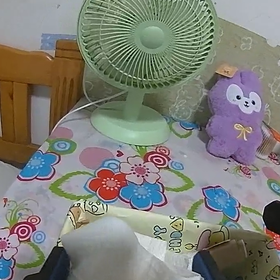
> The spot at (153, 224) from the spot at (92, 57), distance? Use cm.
roughly 28.0 cm
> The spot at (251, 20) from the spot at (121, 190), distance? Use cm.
roughly 49.7 cm
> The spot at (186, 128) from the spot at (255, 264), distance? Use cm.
roughly 42.5 cm
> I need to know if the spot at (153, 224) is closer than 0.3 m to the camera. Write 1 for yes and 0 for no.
1
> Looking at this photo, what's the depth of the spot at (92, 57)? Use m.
roughly 0.372 m
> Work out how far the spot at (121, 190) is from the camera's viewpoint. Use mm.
roughly 360 mm
